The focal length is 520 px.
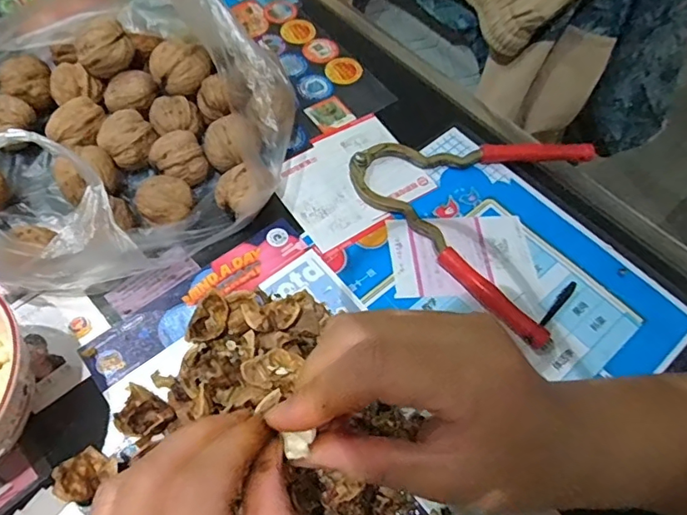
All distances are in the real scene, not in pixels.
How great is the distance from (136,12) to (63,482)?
1.037ft

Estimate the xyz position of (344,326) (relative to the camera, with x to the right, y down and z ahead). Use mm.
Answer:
(0, 23, 172)

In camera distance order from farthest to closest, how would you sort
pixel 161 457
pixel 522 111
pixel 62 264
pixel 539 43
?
pixel 522 111
pixel 539 43
pixel 62 264
pixel 161 457

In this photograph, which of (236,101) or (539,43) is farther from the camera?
(539,43)

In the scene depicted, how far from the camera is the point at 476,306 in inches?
13.32

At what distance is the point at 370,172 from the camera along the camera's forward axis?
0.388 m

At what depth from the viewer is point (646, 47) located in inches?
24.71

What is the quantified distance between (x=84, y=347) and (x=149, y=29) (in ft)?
0.772

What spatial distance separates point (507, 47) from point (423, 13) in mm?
137

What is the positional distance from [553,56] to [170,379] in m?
0.548

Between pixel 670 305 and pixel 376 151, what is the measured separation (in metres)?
0.217

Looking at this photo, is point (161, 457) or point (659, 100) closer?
point (161, 457)

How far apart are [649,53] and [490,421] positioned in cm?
64.4

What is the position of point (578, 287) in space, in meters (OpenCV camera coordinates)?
(0.151, 0.020, 0.350)

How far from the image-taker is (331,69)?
1.426 feet

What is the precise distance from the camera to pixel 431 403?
0.499 ft

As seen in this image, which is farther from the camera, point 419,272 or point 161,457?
point 419,272

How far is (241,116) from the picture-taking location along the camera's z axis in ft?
1.169

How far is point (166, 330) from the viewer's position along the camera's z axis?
1.013ft

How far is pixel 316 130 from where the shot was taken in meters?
0.401

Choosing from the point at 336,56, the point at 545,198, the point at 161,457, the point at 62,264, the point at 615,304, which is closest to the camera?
the point at 161,457

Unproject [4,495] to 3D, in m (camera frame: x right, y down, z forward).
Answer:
(-0.177, 0.124, 0.259)

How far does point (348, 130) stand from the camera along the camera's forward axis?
403mm
